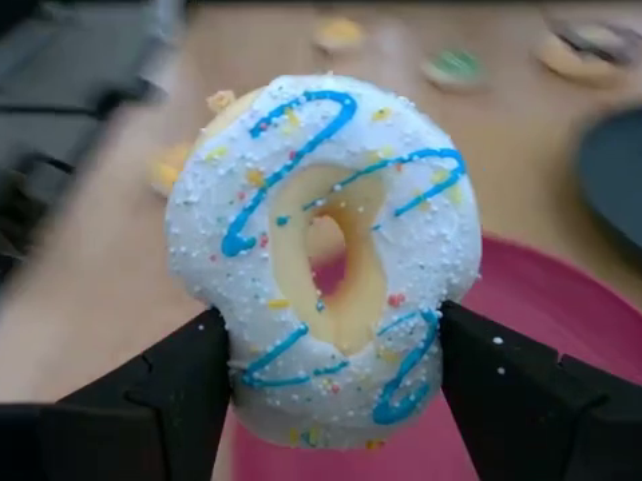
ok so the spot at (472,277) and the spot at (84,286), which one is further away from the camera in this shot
The spot at (84,286)
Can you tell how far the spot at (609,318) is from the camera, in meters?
0.214 metres
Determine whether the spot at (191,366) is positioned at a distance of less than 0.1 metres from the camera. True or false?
True
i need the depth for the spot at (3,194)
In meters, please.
0.253 metres
